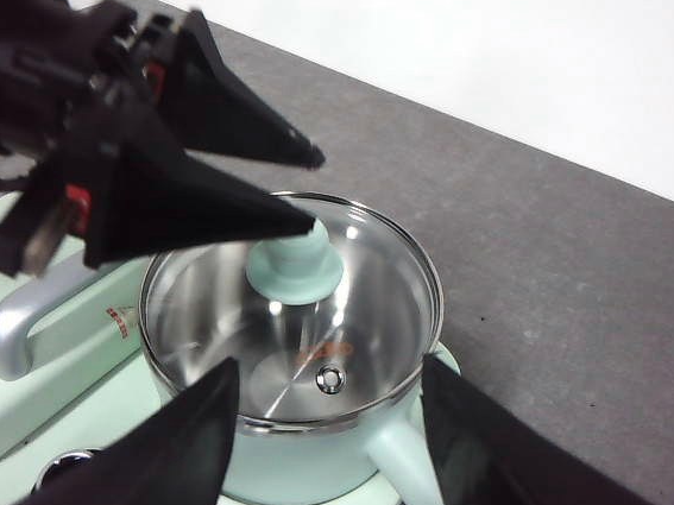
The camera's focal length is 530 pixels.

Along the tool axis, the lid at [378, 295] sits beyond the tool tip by 17.9 cm.
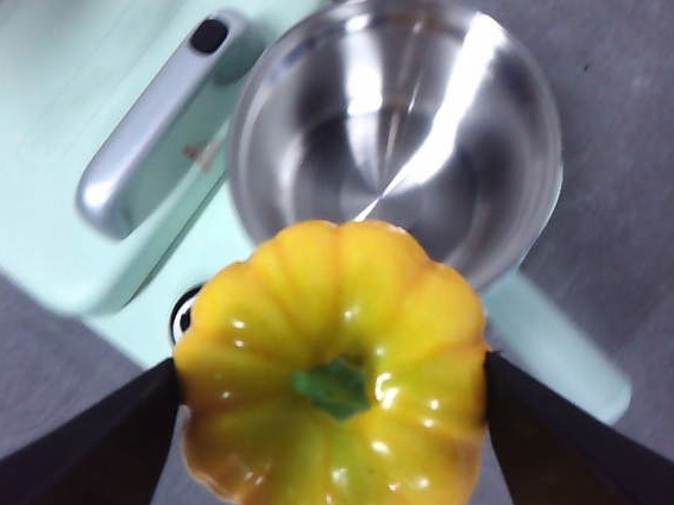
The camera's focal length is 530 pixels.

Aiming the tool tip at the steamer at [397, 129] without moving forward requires 4.1 cm right and 2.0 cm up.
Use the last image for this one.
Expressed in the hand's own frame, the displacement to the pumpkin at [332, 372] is 0.0 cm left, 1.0 cm up and 1.4 cm back.
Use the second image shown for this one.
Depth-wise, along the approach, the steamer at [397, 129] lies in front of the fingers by 22.6 cm.
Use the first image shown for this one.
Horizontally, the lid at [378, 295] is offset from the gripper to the right.
